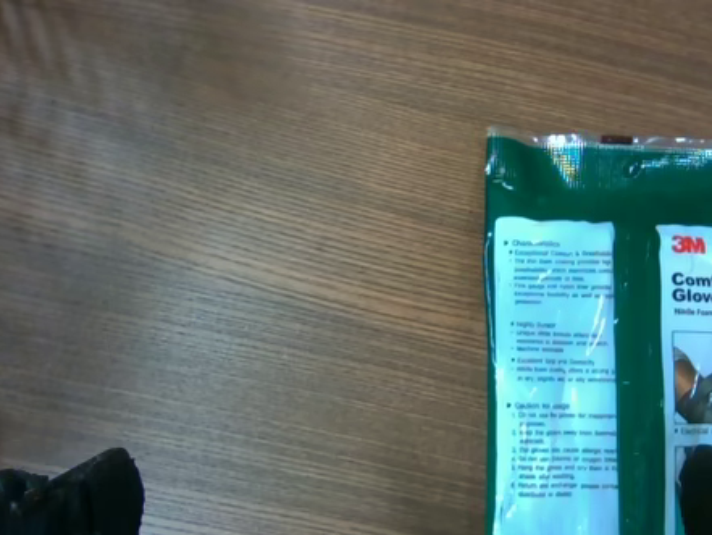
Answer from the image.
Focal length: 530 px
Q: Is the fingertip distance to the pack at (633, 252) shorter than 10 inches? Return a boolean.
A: true
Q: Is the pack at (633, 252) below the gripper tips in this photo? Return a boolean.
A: false
